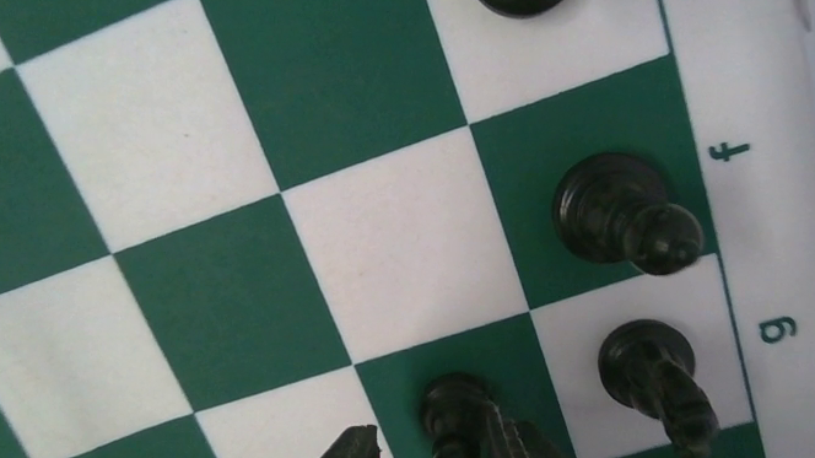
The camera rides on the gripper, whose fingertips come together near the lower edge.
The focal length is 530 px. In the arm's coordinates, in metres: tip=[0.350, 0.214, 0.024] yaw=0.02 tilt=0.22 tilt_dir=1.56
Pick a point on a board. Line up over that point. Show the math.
Board: at (244, 156)
Where the gripper would land: (443, 453)
Error right in the picture: about -0.036 m
Error up in the picture: about 0.053 m
Picture right, in the arm's axes = (cos(yaw), sin(yaw)) = (cos(0.02), sin(0.02)) = (1.000, 0.020)
Picture up, in the arm's axes = (-sin(yaw), cos(yaw)) = (-0.020, 1.000)
Move = error right * picture right + error up * picture up = -0.036 * (1.000, 0.020) + 0.053 * (-0.020, 1.000) = (-0.037, 0.052) m
New position = tip + move = (0.350, 0.214) + (-0.037, 0.052) = (0.313, 0.266) m
Length of the move = sqrt((-0.037)^2 + 0.052^2) = 0.064 m
Lined up to begin with (within 0.02 m)? 0.064 >= 0.02, so no
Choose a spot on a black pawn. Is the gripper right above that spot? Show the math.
Black pawn: at (620, 224)
Where the gripper would land: (443, 453)
Error right in the picture: about 0.027 m
Error up in the picture: about 0.042 m
Picture right, in the arm's axes = (cos(yaw), sin(yaw)) = (cos(0.02), sin(0.02)) = (1.000, 0.020)
Picture up, in the arm's axes = (-sin(yaw), cos(yaw)) = (-0.020, 1.000)
Move = error right * picture right + error up * picture up = 0.027 * (1.000, 0.020) + 0.042 * (-0.020, 1.000) = (0.026, 0.043) m
New position = tip + move = (0.350, 0.214) + (0.026, 0.043) = (0.376, 0.257) m
Length of the move = sqrt(0.026^2 + 0.043^2) = 0.050 m
Lined up (within 0.02 m)? 0.050 >= 0.02, so no
